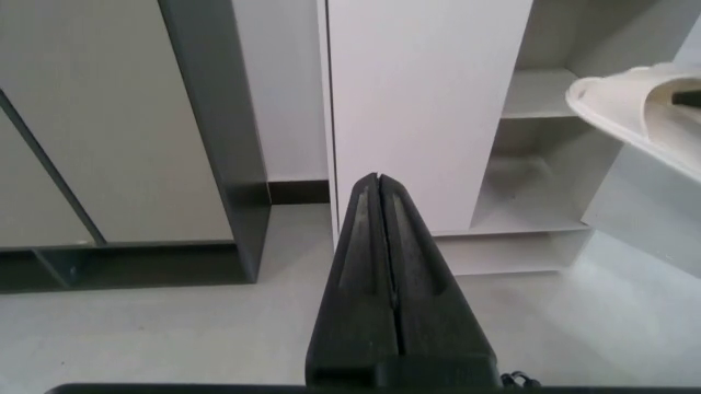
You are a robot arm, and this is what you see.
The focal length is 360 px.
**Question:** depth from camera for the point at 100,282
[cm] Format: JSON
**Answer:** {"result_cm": 71.8}

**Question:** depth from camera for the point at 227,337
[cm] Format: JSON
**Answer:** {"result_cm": 65.0}

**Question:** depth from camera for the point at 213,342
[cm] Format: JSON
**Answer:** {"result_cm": 64.5}

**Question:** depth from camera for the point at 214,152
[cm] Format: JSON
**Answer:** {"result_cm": 53.5}

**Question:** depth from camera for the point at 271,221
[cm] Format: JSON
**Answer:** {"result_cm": 88.4}

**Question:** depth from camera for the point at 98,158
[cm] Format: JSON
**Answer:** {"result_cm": 52.2}

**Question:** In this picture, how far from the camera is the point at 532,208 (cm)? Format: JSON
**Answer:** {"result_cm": 70.5}

